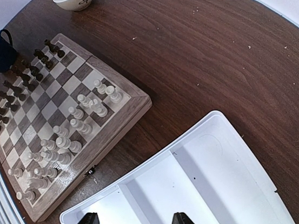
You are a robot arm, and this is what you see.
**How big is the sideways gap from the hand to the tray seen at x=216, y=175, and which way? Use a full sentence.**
The lateral offset of the tray seen at x=216, y=175 from the gripper fingertips is 4.5in to the right.

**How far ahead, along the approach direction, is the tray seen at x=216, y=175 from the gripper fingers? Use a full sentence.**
Only counting the approach direction, the tray seen at x=216, y=175 is forward of the fingertip plane by 4.7in.

